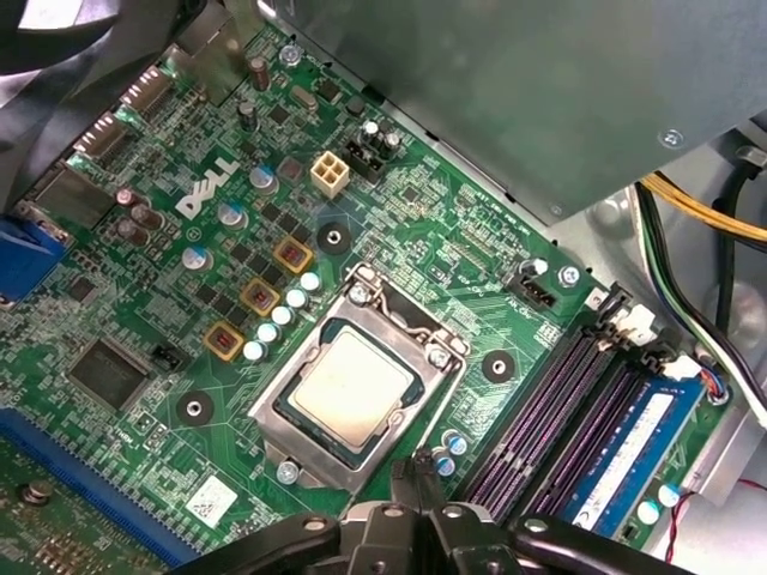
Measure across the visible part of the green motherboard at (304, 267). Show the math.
True span ≈ 15.9 cm
Endpoints: (131, 498), (407, 131)
Span in pixels = sqrt((407 - 131)^2 + (498 - 131)^2) = 459 px
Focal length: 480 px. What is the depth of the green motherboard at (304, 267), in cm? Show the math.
Depth = focal length * true span / span in pixels = 480 * 15.9 / 459 = 16.6 cm
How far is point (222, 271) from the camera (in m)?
0.165
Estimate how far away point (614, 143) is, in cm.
12.8
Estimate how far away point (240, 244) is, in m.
0.166
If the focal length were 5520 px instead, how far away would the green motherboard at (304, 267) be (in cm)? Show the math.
Depth = focal length * true span / span in pixels = 5520 * 15.9 / 459 = 191.2 cm
